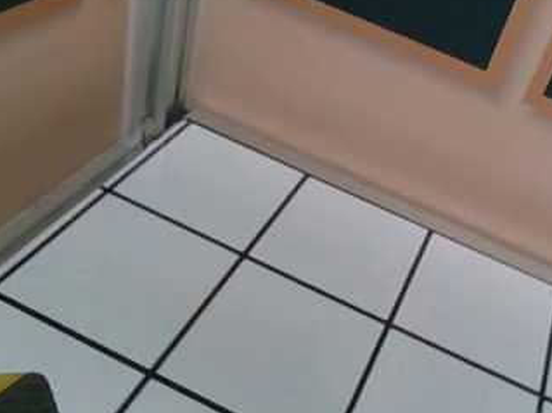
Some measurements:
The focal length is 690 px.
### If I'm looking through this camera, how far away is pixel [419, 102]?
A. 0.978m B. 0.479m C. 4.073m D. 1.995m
B.

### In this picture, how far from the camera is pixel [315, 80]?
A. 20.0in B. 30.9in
A.

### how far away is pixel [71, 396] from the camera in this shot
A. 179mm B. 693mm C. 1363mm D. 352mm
D.

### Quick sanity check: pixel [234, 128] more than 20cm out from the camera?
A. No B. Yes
B.

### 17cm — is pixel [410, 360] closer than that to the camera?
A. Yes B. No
B.

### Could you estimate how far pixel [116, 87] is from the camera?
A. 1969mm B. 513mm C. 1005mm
B.

